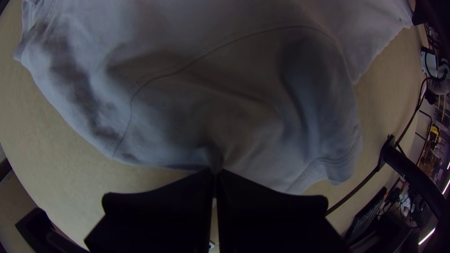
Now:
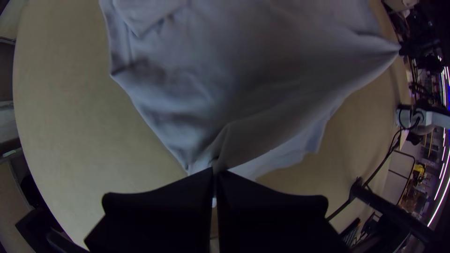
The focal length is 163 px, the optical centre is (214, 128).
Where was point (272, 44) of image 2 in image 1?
out of view
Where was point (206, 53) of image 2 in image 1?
out of view
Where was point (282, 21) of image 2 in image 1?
out of view
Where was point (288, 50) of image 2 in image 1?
out of view
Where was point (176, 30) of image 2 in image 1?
out of view
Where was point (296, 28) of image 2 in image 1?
out of view
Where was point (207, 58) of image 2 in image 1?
out of view
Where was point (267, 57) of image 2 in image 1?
out of view
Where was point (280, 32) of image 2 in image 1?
out of view
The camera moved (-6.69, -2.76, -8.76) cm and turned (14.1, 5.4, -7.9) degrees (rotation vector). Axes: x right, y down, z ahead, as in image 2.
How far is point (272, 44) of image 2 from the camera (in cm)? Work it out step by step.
Same point in image 1: out of view, so can't triangulate
Depth ≈ 16.7 cm
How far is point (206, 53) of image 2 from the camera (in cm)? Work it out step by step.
Same point in image 1: out of view, so can't triangulate
Depth ≈ 15.8 cm
